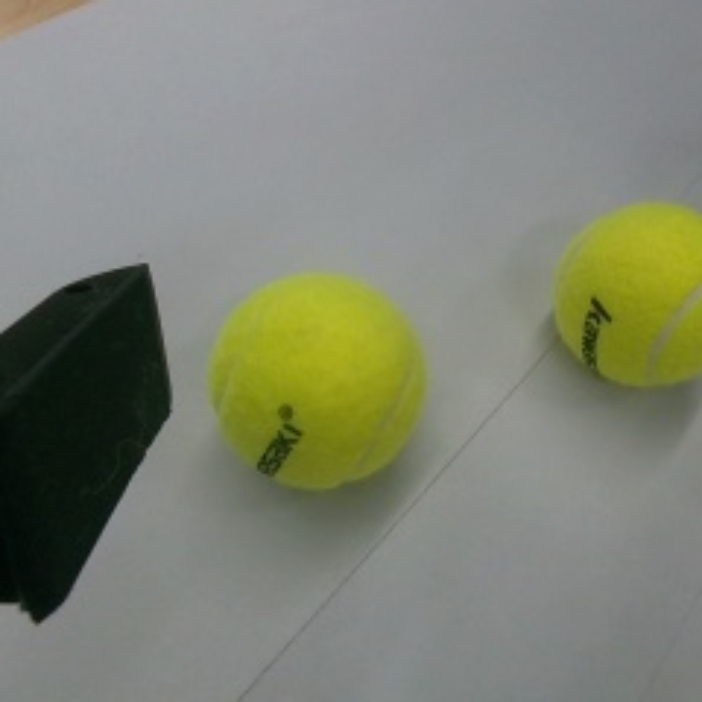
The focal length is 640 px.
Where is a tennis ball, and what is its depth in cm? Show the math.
Position in the image: (317, 372)
Edges: (217, 413), (420, 345)
Apparent size = sqrt((420 - 217)**2 + (413 - 345)**2) = 214 px
Physical size ~ 6.1 cm
Distance = focal length * physical size / apparent size = 640 * 6.1 / 214 = 18.2 cm
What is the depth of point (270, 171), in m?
0.286
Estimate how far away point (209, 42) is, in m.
0.328
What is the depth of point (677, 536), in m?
0.223
